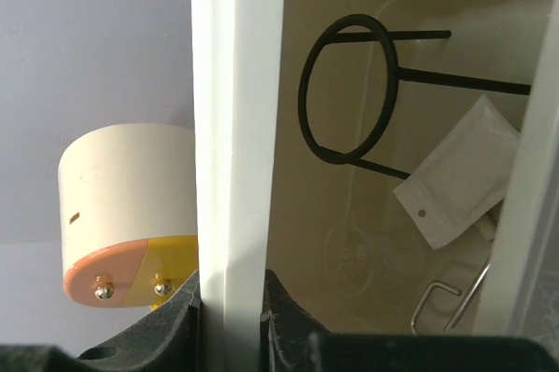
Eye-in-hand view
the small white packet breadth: 59 mm
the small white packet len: 95 mm
